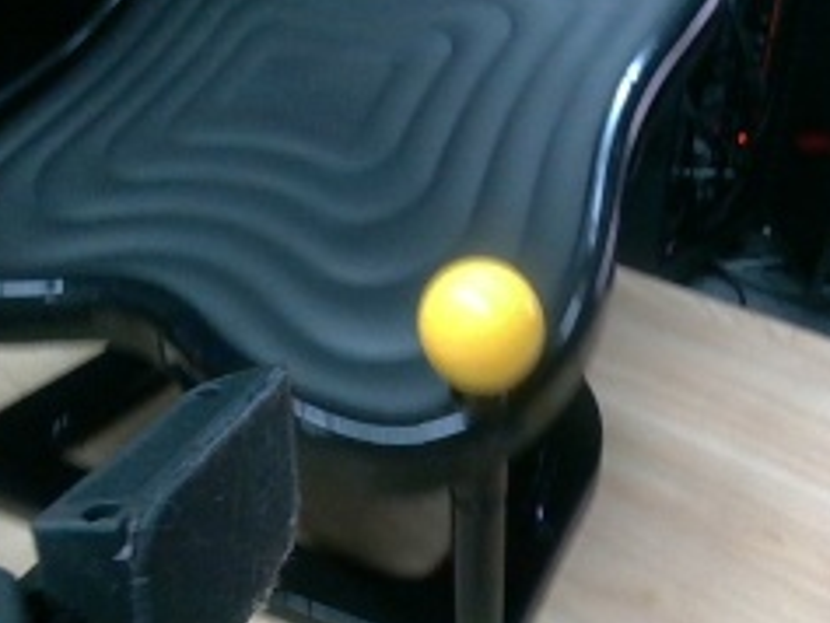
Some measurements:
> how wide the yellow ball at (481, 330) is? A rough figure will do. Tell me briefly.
Maybe 31 mm.
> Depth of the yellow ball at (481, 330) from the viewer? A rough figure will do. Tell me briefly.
Estimated at 180 mm.
